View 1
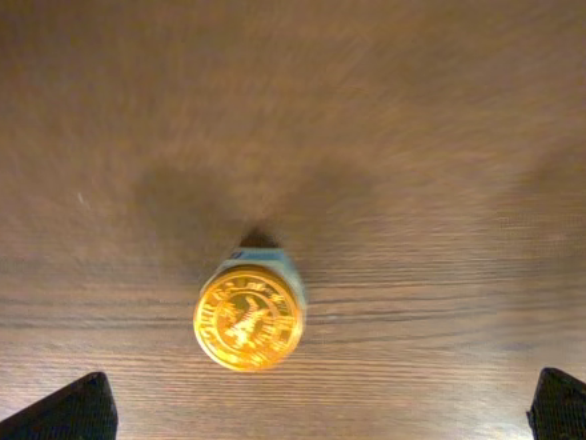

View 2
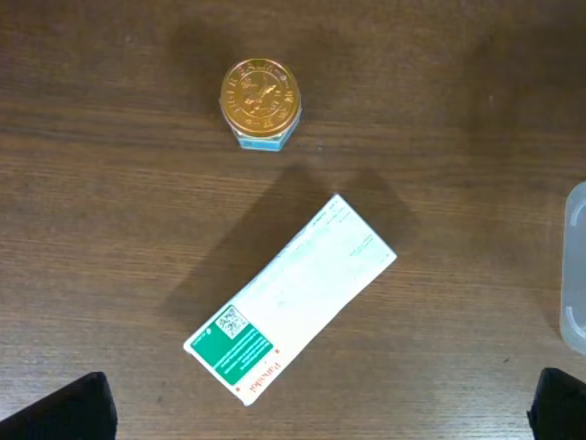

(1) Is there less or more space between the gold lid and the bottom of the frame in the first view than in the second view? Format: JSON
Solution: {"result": "less"}
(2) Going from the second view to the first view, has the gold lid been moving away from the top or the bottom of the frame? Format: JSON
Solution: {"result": "the top"}
